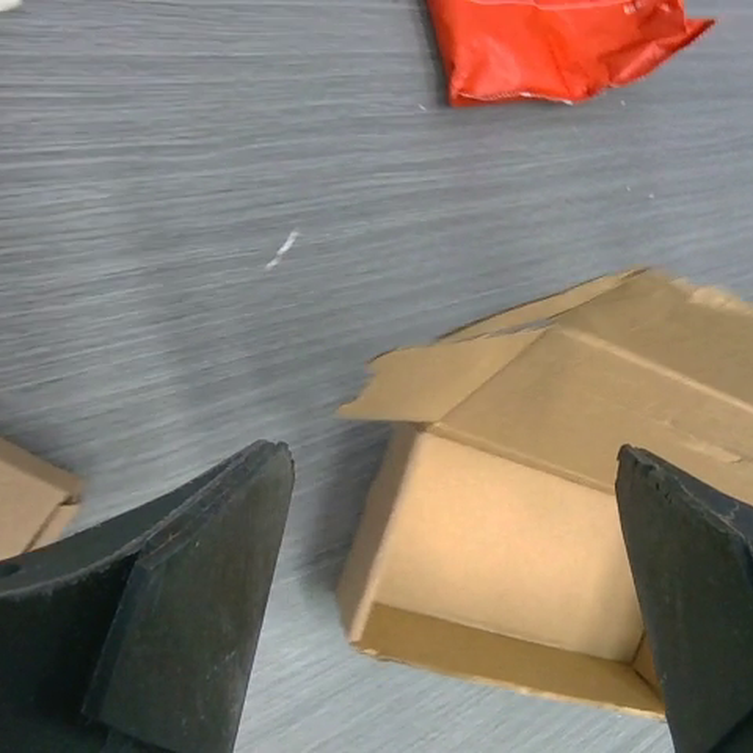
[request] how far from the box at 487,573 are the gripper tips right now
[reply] 19.4 centimeters
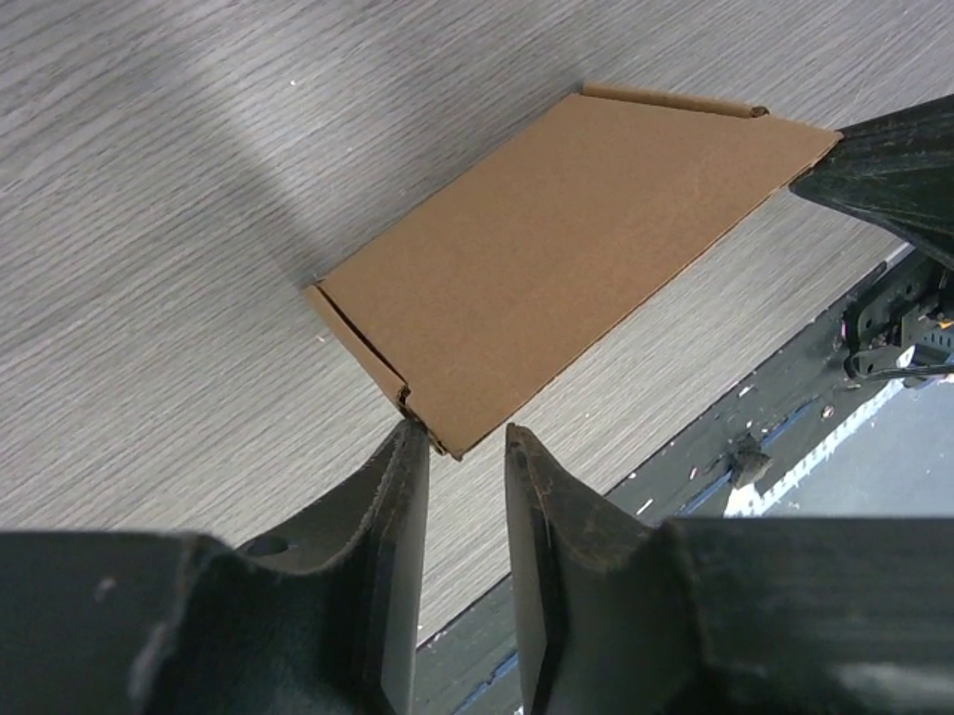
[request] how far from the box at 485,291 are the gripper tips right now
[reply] 3.9 centimeters
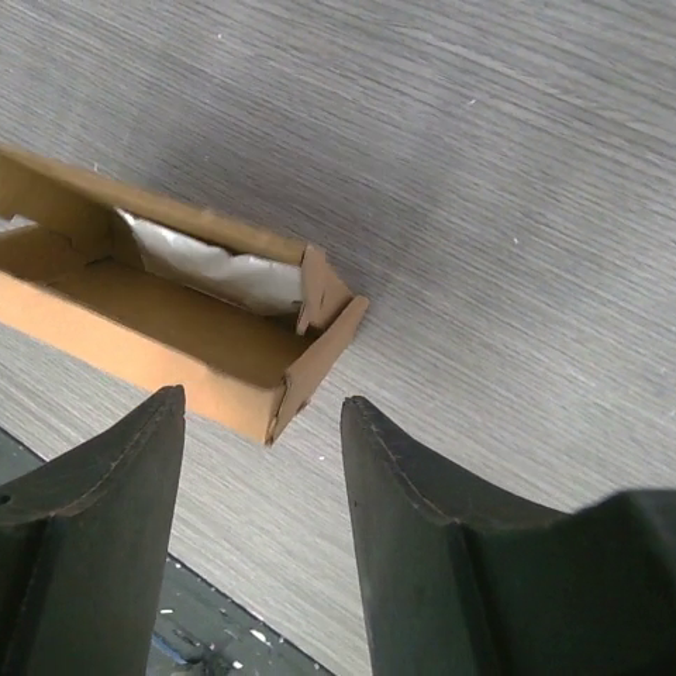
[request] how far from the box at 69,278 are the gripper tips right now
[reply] 12.2 centimeters
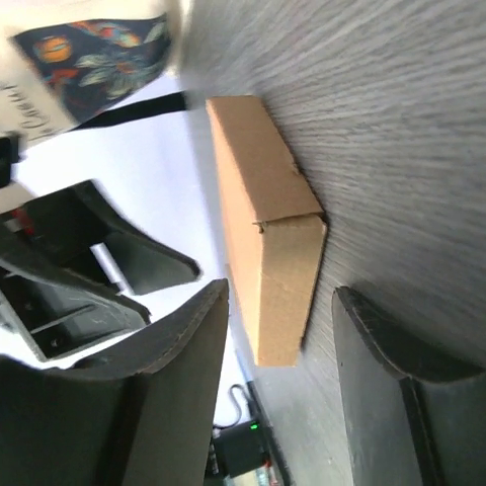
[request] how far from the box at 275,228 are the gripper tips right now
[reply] 2.5 centimeters
